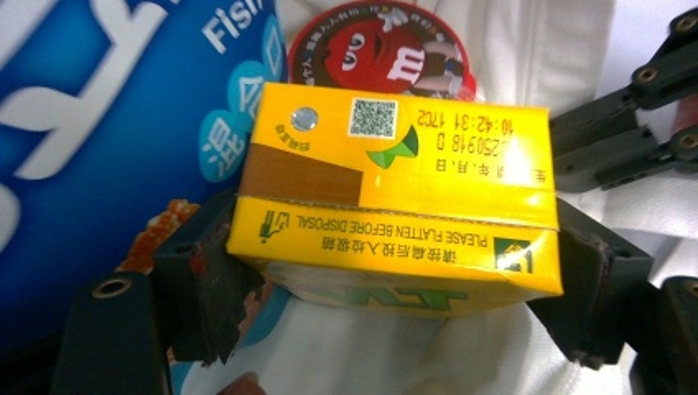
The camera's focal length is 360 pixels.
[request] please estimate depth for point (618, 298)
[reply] 68 mm
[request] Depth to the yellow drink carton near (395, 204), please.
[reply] 69 mm
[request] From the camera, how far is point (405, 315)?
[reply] 156 mm
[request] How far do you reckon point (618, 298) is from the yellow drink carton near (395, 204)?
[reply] 46 mm
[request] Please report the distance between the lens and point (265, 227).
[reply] 69 mm
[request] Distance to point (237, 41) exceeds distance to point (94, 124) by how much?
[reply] 24 mm
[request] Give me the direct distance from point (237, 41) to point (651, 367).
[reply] 102 mm
